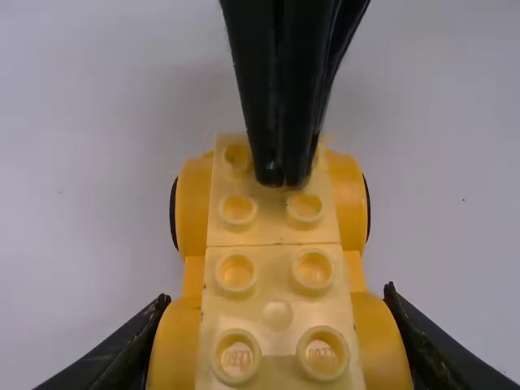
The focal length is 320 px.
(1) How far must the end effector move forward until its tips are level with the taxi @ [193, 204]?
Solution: 1.1 cm
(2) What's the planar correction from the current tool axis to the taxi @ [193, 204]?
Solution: left: 2.1 cm, up: 3.1 cm
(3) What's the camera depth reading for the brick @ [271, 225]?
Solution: 7.7 cm
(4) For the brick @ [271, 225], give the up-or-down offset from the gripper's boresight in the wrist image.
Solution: up: 3.3 cm
